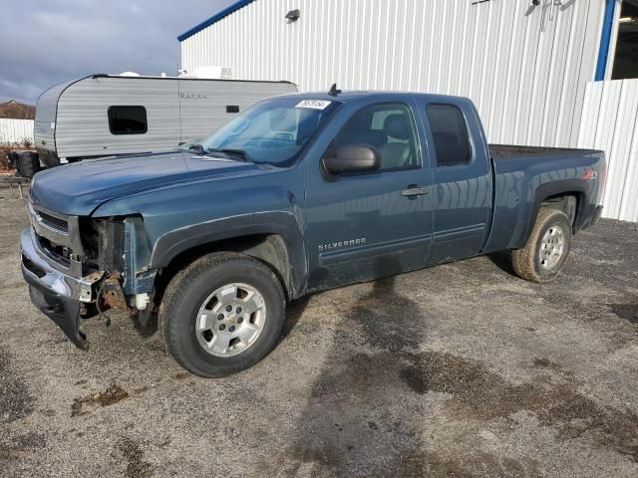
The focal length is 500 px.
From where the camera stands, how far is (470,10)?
10289 mm

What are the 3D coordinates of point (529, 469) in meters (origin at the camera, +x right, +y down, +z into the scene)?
(1.05, 1.15, 2.52)

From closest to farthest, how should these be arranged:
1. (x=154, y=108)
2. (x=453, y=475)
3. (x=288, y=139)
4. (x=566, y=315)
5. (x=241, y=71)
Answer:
1. (x=453, y=475)
2. (x=288, y=139)
3. (x=566, y=315)
4. (x=154, y=108)
5. (x=241, y=71)

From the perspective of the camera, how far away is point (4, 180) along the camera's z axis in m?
10.9

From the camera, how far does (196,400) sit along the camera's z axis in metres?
3.08

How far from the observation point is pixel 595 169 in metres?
5.52

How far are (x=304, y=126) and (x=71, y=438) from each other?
252cm

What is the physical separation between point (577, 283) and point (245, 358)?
398 cm

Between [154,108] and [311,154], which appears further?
[154,108]

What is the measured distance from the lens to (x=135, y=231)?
2875 mm

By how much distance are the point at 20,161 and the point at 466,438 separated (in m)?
10.9

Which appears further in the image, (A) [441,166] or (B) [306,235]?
(A) [441,166]

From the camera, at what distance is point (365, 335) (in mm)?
4035

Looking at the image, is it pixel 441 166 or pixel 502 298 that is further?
pixel 502 298

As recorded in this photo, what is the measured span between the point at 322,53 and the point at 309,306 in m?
11.5

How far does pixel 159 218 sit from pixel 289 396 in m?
1.34

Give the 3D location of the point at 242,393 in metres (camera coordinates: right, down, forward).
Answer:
(-0.48, 0.97, 3.17)

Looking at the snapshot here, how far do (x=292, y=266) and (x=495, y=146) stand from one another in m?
4.24

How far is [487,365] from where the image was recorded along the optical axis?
141 inches

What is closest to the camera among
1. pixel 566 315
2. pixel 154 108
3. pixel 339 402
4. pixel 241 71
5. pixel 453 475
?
pixel 453 475

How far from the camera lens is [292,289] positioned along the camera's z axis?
3607 millimetres

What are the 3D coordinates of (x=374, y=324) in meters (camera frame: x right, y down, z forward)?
(0.47, 0.72, 4.25)

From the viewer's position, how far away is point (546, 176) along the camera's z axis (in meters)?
5.00
